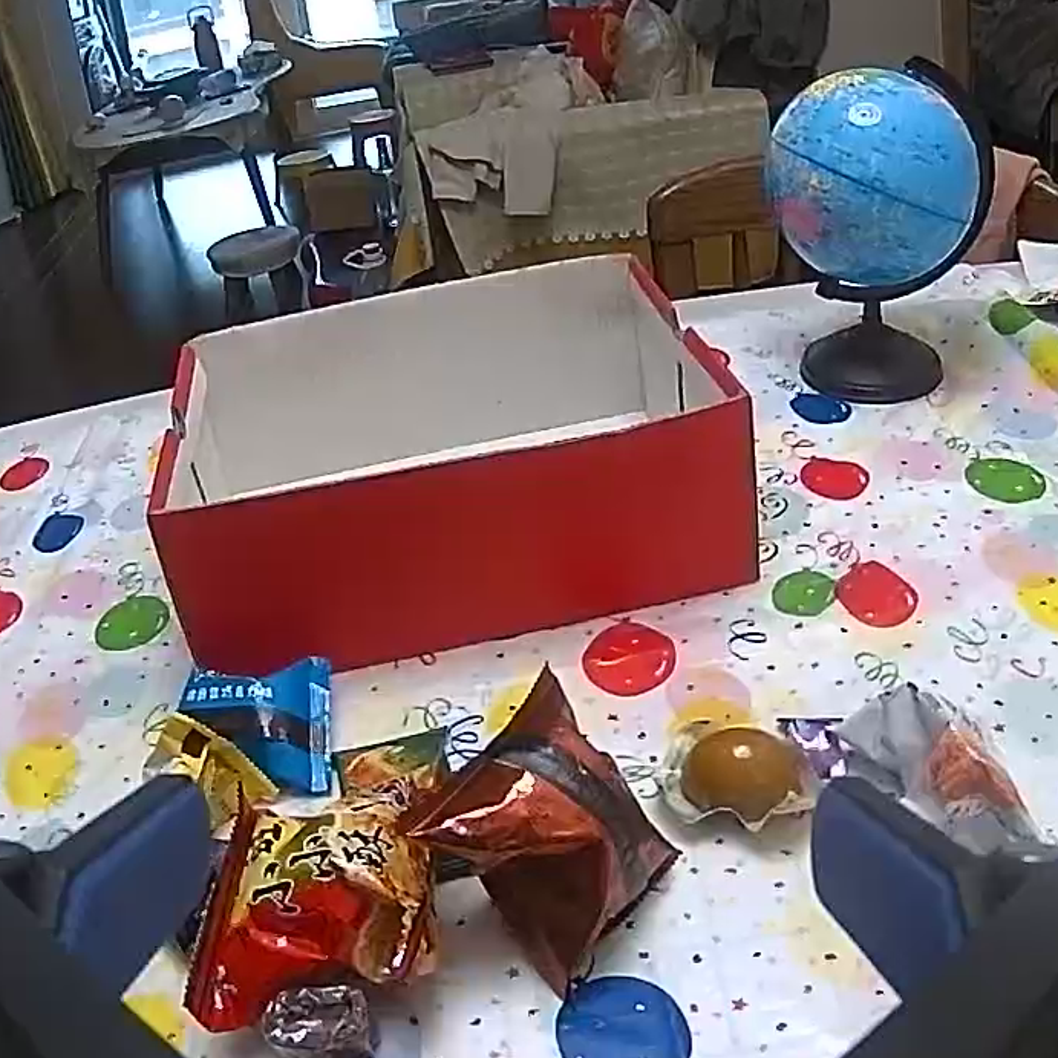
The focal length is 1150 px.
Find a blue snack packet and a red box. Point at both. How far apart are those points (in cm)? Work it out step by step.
Blue snack packet: at (273, 715), depth ≈ 49.0 cm
Red box: at (510, 453), depth ≈ 49.7 cm
Difference in the image plane ≈ 15.5 cm
Depth difference = 49.7 − 49.0 = 0.7 cm
Straight-line distance = √(difference in the image plane² + depth difference²) = √(15.5² + 0.7²) = 15.5 cm
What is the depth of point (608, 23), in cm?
246.0
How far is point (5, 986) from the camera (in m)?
0.067
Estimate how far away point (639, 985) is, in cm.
38.0
